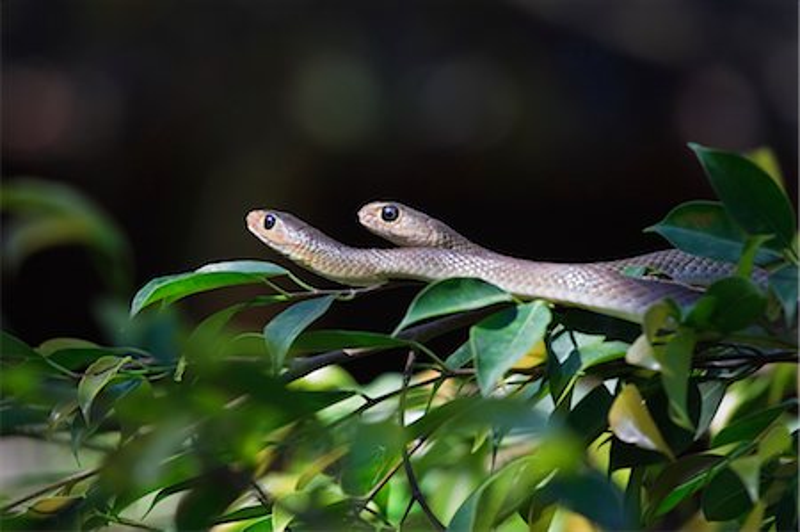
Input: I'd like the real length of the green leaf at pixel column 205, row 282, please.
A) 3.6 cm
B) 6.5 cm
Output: B) 6.5 cm
